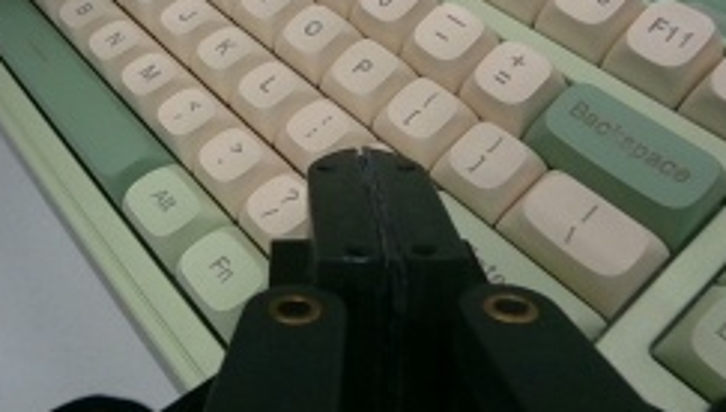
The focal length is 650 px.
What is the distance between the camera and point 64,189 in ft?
0.521

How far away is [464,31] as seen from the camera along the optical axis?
0.494 feet

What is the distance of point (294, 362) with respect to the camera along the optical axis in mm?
63

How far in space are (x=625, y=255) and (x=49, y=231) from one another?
147mm

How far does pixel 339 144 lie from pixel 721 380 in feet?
0.272

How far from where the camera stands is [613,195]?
0.131m

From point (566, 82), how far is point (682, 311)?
5.4 centimetres

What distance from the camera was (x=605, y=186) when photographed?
0.132 m

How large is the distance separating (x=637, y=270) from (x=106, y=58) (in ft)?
0.452

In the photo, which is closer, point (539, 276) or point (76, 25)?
point (539, 276)

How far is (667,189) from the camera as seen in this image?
0.127 metres

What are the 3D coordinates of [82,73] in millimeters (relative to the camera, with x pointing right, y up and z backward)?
(-77, 36, -169)

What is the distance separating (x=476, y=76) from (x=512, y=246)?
40 mm

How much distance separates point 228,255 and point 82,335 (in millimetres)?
54

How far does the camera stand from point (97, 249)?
0.149 m

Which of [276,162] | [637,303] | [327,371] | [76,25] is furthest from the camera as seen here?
[76,25]

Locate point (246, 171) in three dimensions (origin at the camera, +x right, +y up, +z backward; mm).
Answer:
(-27, 8, -145)

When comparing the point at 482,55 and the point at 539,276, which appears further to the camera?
the point at 482,55

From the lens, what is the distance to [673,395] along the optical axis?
0.386ft

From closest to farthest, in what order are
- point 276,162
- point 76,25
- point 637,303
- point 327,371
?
1. point 327,371
2. point 637,303
3. point 276,162
4. point 76,25

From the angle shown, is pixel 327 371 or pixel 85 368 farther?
pixel 85 368

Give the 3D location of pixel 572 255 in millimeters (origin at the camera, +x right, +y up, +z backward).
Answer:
(38, -9, -126)

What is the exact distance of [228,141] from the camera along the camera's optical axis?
150mm
